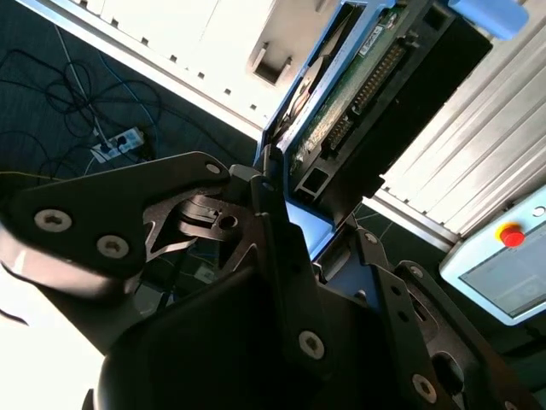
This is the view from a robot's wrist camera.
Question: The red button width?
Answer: Approx. 3.1 centimetres.

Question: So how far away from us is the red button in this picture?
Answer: Approx. 49.3 centimetres.

